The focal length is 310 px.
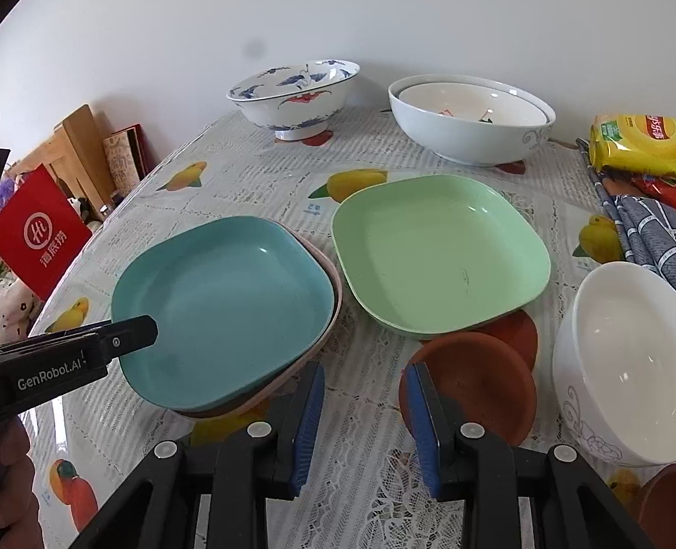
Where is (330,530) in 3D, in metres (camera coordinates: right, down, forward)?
(-0.007, 0.133, 0.124)

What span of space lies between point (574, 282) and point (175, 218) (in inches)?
15.53

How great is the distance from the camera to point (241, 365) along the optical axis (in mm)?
183

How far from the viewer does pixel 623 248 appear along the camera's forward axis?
0.203 m

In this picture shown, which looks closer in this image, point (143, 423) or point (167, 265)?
point (143, 423)

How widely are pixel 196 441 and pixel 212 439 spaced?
12 mm

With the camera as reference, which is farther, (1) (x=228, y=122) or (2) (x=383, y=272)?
(1) (x=228, y=122)

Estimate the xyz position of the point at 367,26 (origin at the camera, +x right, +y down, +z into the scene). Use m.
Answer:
(0.034, -0.373, 0.360)

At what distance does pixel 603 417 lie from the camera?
0.085m

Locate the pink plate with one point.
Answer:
(339, 292)

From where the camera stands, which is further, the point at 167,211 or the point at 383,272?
the point at 167,211

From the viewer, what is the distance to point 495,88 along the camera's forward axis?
33.8 centimetres

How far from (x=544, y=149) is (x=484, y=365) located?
34.4 cm

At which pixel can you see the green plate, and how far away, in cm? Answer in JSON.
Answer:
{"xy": [441, 254], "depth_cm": 23.2}

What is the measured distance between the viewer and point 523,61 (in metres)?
0.313

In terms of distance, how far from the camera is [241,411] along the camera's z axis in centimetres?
15.7

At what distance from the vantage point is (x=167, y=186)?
1.228 ft

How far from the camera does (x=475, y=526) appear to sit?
1.63 inches

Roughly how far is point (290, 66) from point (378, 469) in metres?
0.520
